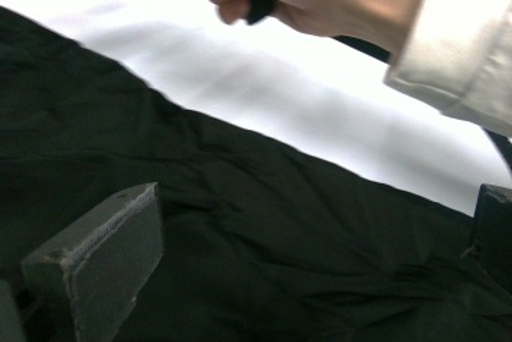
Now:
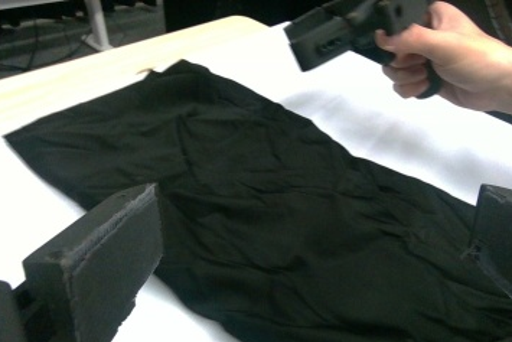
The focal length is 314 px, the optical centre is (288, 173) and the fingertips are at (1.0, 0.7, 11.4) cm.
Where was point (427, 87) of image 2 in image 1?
[248, 7]
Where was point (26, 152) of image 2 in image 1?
out of view
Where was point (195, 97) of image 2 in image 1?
out of view
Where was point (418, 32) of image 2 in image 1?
out of view
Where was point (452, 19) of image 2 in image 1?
out of view
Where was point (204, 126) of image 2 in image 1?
out of view
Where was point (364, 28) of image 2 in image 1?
out of view
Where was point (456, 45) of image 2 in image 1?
out of view
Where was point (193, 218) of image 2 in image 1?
out of view
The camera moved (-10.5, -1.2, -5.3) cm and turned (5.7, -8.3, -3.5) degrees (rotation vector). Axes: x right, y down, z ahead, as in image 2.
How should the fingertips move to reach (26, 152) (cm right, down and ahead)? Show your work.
Same point in image 1: out of view, so can't triangulate
Estimated depth ≈ 22.7 cm
Right of the camera ≈ -19.2 cm
Down from the camera ≈ -1.6 cm
Offset = (right, down, depth) − fingertips = (-19.2, -1.6, 22.7) − (1.0, 0.7, 11.4) = (-20.2, -2.3, 11.3) cm
Between the fingers? no
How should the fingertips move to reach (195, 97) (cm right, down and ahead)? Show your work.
Same point in image 1: out of view, so can't triangulate
Estimated depth ≈ 29.5 cm
Right of the camera = (x − centre x) × depth / focal length = (195 − 288) × 29.5 / 314 = -8.7 cm
Down from the camera = (y − centre y) × depth / focal length = (97 − 173) × 29.5 / 314 = -7.1 cm
Offset = (right, down, depth) − fingertips = (-8.7, -7.1, 29.5) − (1.0, 0.7, 11.4) = (-9.7, -7.8, 18.1) cm
Between the fingers? no
